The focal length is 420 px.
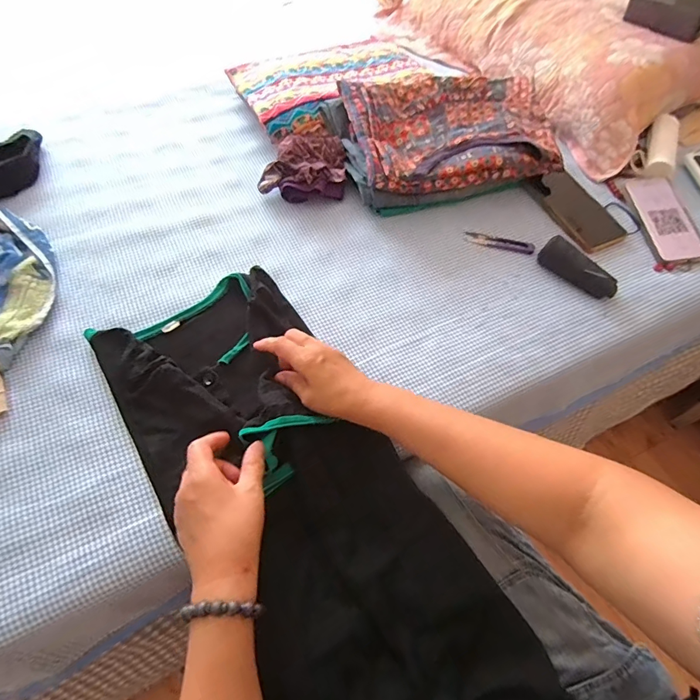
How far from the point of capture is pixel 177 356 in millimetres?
492

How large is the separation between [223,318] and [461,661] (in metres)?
0.44

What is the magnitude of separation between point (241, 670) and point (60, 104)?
3.037 ft

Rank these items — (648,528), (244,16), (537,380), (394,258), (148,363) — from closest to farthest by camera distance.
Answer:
(648,528) → (148,363) → (537,380) → (394,258) → (244,16)

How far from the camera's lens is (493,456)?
36.4 cm

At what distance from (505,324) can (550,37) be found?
583 mm

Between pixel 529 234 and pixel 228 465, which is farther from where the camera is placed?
pixel 529 234

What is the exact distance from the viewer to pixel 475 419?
15.44 inches

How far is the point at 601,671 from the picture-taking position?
35.5cm

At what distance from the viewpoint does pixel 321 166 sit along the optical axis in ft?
2.10

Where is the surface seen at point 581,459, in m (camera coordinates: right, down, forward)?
(0.184, 0.087, 0.331)

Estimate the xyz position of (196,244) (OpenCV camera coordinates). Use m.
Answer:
(-0.218, -0.151, 0.593)

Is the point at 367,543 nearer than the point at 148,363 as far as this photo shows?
Yes

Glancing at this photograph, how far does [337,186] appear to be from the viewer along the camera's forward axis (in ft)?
2.14

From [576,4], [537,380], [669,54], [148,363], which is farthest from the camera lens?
[576,4]

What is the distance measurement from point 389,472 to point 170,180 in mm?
555

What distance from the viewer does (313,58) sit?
771 mm

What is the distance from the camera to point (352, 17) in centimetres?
101.1

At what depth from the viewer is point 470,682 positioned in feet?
1.18

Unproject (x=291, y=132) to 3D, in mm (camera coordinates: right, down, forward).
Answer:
(-95, -354, 678)

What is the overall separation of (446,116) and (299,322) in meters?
0.41

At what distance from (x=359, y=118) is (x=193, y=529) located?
59.2 centimetres

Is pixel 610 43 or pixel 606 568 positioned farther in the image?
pixel 610 43
